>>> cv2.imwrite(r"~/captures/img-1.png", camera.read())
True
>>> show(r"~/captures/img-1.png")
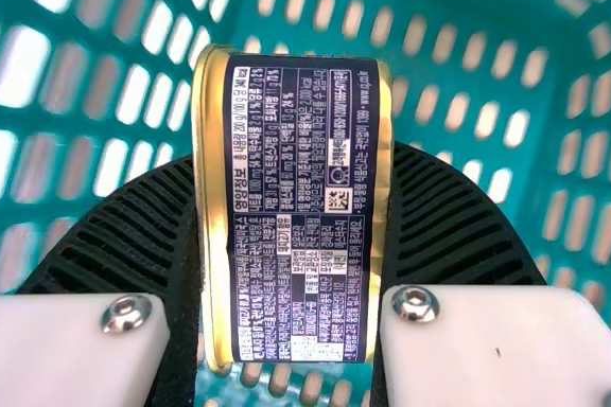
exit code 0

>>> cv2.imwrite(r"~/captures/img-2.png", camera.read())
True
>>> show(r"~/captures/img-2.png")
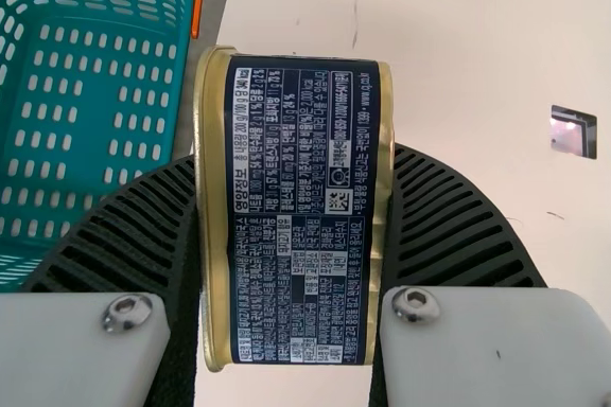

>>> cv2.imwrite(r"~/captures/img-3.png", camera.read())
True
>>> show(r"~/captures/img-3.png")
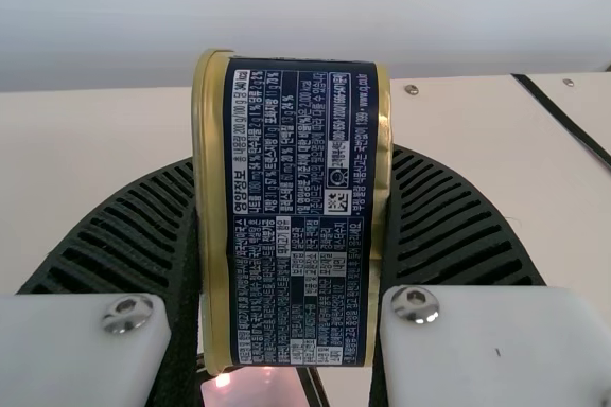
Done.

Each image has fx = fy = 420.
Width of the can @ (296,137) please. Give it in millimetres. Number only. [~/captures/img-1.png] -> 47
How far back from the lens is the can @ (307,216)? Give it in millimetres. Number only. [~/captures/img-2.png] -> 104
